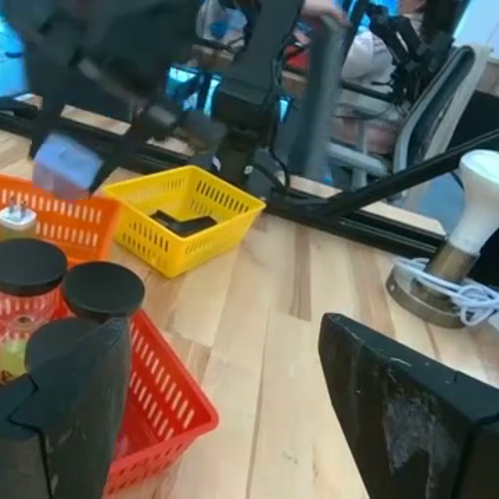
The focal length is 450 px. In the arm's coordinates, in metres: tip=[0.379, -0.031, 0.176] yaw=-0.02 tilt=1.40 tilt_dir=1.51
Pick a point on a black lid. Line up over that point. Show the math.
Black lid: at (25, 262)
Spot straight below the gripper: below the picture
Gap right in the picture ≈ -0.086 m
Gap up in the picture ≈ 0.128 m
Picture right, in the arm's axes = (cos(yaw), sin(yaw)) = (cos(-0.02), sin(-0.02)) = (1.000, -0.020)
Picture up, in the arm's axes = (-sin(yaw), cos(yaw)) = (0.020, 1.000)
Move = gap right * picture right + gap up * picture up = -0.086 * (1.000, -0.020) + 0.128 * (0.020, 1.000) = (-0.083, 0.130) m
New position = tip + move = (0.379, -0.031) + (-0.083, 0.130) = (0.296, 0.099) m
Length of the move = sqrt((-0.083)^2 + 0.130^2) = 0.154 m
Lined up to begin with (within 0.02 m)? 0.154 >= 0.02, so no
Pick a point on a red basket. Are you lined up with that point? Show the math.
Red basket: at (169, 410)
Spot straight below the gripper: below the picture
Gap right in the picture ≈ 0.014 m
Gap up in the picture ≈ 0.106 m
Picture right, in the arm's axes = (cos(yaw), sin(yaw)) = (cos(-0.02), sin(-0.02)) = (1.000, -0.020)
Picture up, in the arm's axes = (-sin(yaw), cos(yaw)) = (0.020, 1.000)
Move = gap right * picture right + gap up * picture up = 0.014 * (1.000, -0.020) + 0.106 * (0.020, 1.000) = (0.016, 0.106) m
New position = tip + move = (0.379, -0.031) + (0.016, 0.106) = (0.395, 0.075) m
Length of the move = sqrt(0.016^2 + 0.106^2) = 0.107 m
Lined up (within 0.02 m)? 0.107 >= 0.02, so no
